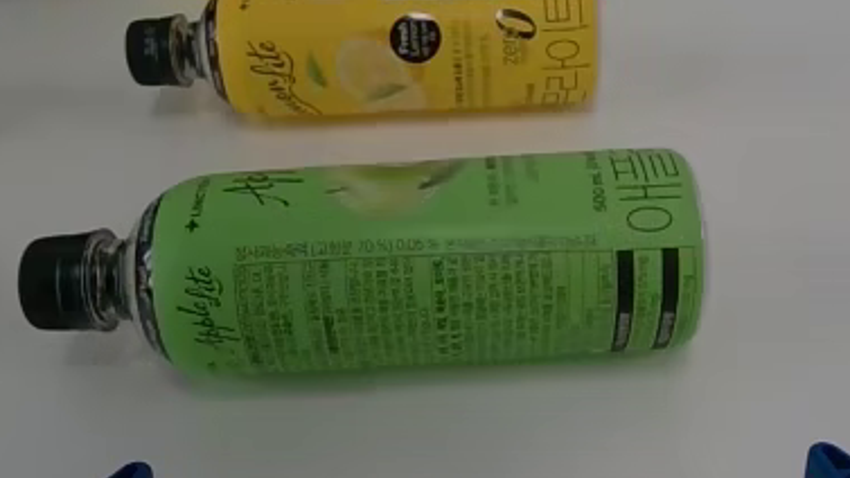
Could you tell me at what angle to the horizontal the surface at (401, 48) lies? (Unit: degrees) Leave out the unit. 71
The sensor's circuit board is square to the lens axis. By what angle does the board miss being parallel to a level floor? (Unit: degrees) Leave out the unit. 50
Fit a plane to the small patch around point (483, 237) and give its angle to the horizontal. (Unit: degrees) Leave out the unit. 37
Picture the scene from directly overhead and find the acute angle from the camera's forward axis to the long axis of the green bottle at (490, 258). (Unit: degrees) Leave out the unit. 86
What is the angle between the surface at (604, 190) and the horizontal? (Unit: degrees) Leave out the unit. 14
